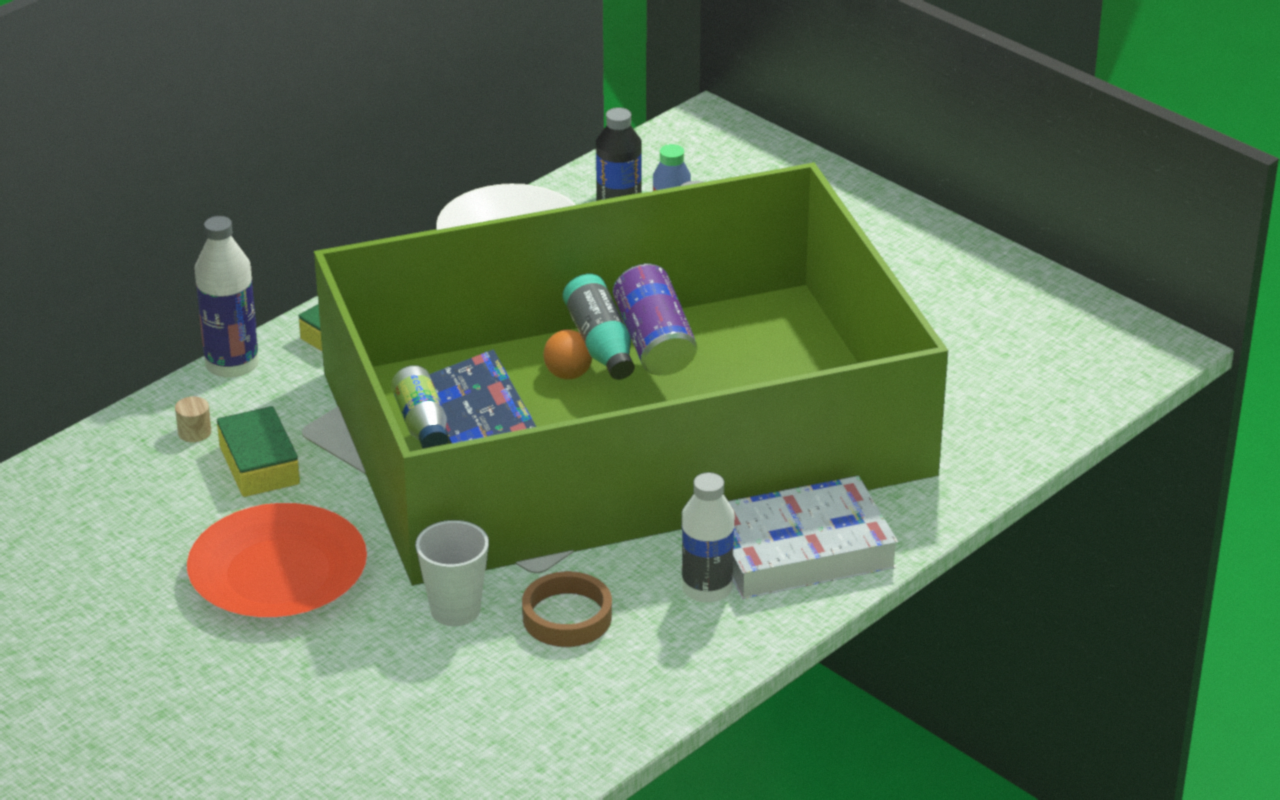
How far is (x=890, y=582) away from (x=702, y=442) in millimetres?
247

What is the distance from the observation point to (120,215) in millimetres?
3526

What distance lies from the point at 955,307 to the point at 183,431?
0.924m

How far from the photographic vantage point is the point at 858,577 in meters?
3.096

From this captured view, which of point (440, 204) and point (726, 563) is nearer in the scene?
point (726, 563)

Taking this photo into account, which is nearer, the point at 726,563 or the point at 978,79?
the point at 726,563

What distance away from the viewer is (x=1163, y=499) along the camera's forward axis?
3.620 metres

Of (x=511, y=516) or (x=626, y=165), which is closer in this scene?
(x=511, y=516)

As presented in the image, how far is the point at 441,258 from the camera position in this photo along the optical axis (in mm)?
3340

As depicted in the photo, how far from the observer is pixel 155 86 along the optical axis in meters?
3.479

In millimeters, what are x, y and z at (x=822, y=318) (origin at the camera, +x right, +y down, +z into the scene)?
(216, -97, 3475)

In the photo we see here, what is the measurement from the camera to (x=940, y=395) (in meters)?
3.168

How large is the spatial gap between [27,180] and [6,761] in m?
0.808

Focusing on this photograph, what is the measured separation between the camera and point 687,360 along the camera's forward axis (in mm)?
3297

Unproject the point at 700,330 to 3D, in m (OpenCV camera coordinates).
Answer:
(0.071, -0.082, 3.455)

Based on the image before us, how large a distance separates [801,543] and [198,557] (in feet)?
2.086

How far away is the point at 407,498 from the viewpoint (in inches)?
118.72
